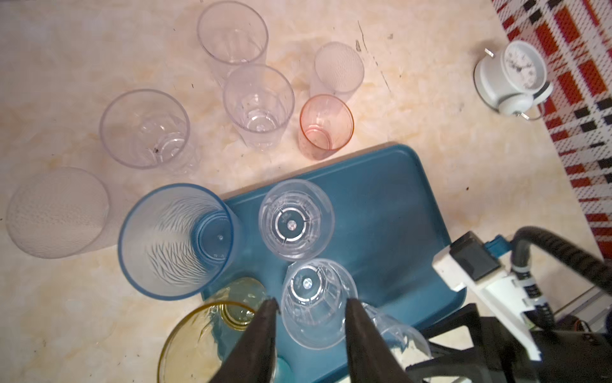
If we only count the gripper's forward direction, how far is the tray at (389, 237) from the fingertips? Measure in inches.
8.7 in

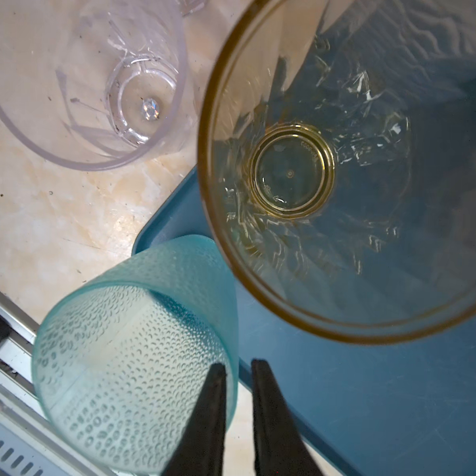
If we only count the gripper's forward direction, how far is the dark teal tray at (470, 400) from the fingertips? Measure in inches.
3.5 in

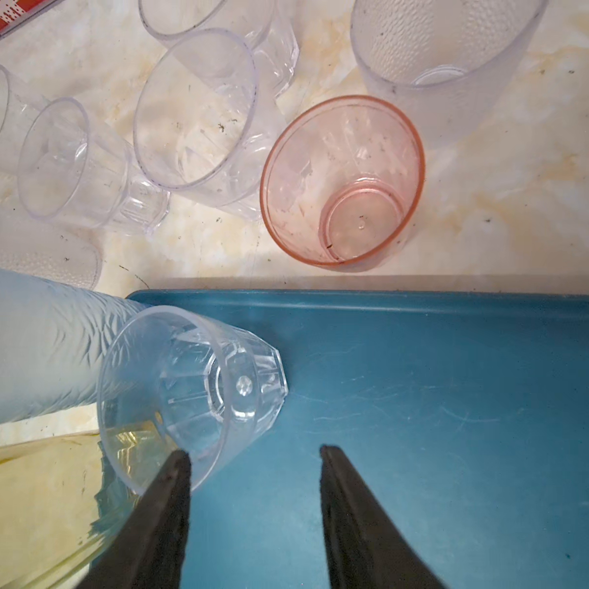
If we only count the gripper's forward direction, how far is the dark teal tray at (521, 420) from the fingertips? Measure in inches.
2.4 in

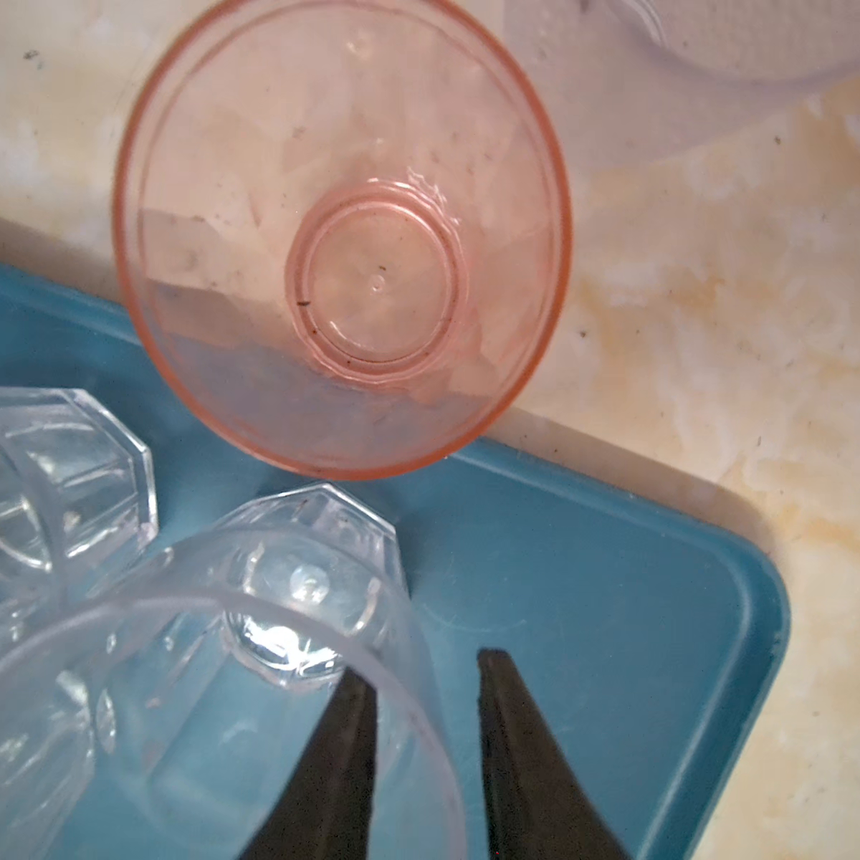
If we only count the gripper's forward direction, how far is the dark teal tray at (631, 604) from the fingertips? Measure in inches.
2.6 in

